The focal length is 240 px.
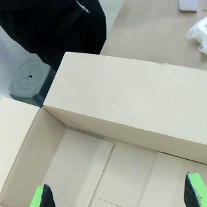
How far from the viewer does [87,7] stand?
30.44 inches

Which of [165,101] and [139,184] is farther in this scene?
[139,184]

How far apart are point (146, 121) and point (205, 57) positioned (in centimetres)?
25.3

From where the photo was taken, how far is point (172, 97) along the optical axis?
37.3 centimetres

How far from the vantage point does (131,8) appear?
0.66 m

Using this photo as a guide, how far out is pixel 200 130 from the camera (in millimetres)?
339

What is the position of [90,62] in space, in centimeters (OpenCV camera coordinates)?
(-2.5, -7.7, 45.4)

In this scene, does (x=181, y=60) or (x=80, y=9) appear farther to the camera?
(x=80, y=9)

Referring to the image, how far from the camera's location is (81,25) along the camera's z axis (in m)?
0.79

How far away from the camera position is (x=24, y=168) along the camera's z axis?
0.45 m

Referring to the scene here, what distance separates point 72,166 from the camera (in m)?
0.50

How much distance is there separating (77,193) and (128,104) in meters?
0.22

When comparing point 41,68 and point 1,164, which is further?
point 41,68

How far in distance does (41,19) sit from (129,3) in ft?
0.88

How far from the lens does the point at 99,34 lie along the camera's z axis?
88.7 centimetres

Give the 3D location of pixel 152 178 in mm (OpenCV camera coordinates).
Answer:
(91, 141, 431)

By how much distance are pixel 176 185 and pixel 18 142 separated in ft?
1.01
